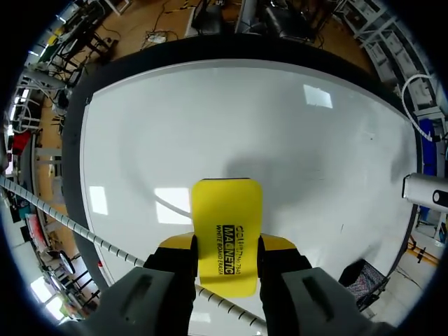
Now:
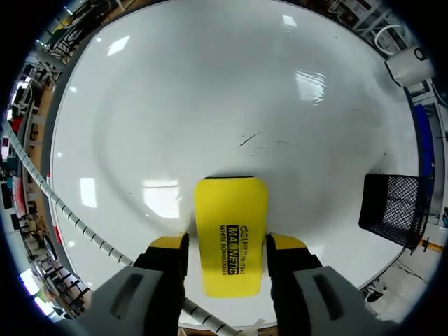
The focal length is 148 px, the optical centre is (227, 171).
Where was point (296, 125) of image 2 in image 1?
hidden
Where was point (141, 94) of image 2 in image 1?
hidden
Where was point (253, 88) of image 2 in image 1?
hidden
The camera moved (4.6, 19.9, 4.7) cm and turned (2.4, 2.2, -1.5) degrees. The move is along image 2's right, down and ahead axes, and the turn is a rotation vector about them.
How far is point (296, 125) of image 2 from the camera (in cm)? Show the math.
Match in image 1: hidden, so can't triangulate
Depth ≈ 12.2 cm
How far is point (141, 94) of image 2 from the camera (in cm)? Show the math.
Match in image 1: hidden, so can't triangulate
Depth ≈ 11.9 cm
